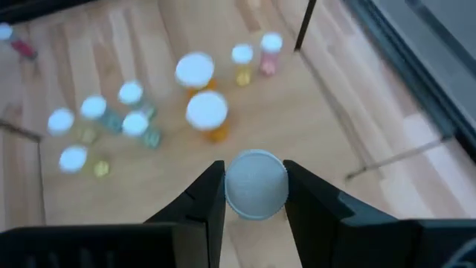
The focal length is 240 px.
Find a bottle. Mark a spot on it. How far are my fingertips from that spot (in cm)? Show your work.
Where the fingertips would meet: at (259, 173), depth ~ 10.9 cm
Bottle: at (256, 184), depth ~ 9.5 cm
Ahead = object depth - fingertip depth = 9.5 - 10.9 = -1.4 cm
Right of the fingertips ~ -0.2 cm
Down from the fingertips ~ 0.2 cm
Total distance = sqrt(ahead**2 + right**2 + down**2) = sqrt((-1.4)**2 + (-0.2)**2 + 0.2**2) = 1.4 cm
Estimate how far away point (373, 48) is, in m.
0.416
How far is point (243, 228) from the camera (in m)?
0.328
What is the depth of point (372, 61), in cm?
40.6
